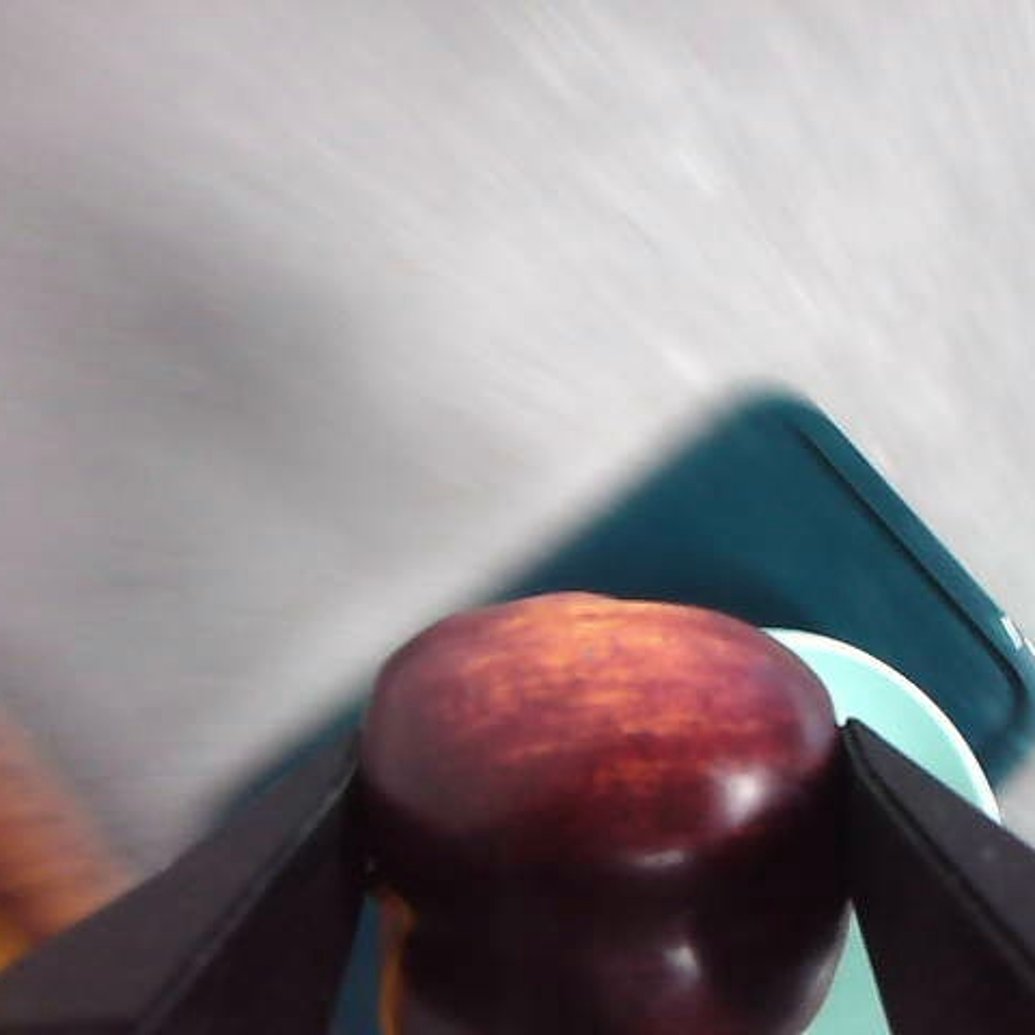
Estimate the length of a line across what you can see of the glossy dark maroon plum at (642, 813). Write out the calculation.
True size ≈ 5.1 cm
Edges: (369, 813), (837, 813)
Apparent size = 837 − 369 = 468 px
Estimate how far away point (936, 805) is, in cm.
9.8
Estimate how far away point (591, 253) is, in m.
0.396
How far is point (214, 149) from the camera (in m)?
0.380
